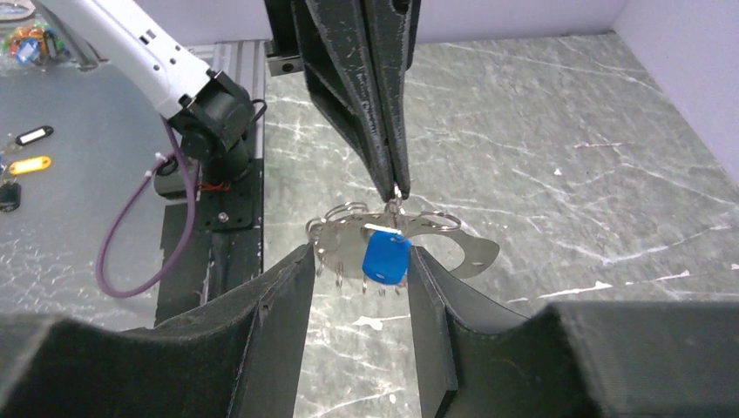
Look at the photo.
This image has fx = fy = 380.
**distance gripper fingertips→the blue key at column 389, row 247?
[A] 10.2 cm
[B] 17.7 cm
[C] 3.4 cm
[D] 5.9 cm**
[C]

